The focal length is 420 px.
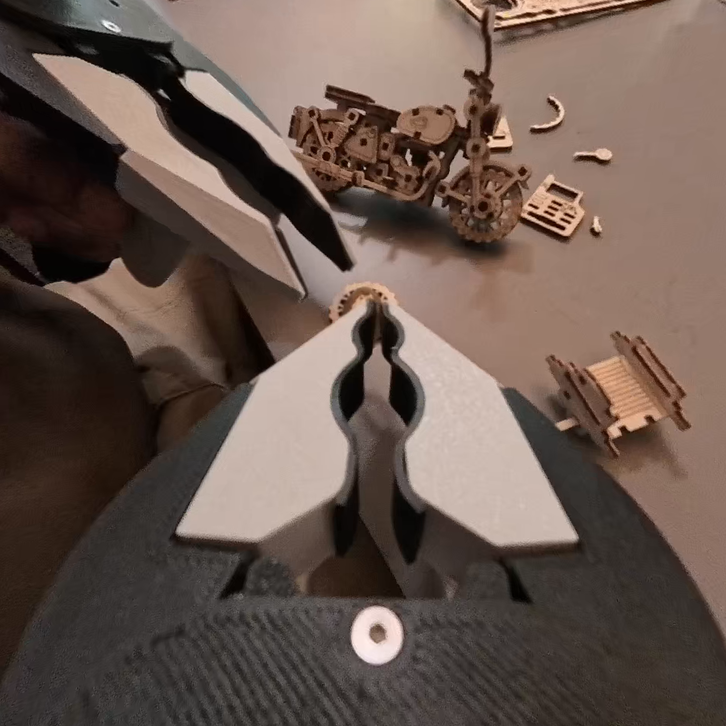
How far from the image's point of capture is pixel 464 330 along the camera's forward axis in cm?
19.0

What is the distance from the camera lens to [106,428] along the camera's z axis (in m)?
0.188

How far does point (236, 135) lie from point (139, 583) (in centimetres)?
16.1

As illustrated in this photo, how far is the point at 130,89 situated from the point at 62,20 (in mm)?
27

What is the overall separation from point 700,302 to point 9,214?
302 millimetres

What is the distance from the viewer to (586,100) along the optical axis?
0.258 m

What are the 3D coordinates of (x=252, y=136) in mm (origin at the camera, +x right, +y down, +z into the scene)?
(-43, -90, 164)

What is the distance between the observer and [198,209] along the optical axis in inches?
5.08

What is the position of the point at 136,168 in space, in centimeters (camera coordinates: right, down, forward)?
(-6.5, -5.7, 12.3)

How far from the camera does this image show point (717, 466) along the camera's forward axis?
0.158m

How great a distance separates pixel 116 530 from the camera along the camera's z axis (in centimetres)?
6.8

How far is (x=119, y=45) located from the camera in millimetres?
148

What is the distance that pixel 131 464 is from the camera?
187 millimetres

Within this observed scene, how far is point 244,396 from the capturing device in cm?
9.4

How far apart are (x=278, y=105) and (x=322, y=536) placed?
284 millimetres

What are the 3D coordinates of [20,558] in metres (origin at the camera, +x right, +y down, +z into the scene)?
(-0.109, 0.062, 0.145)
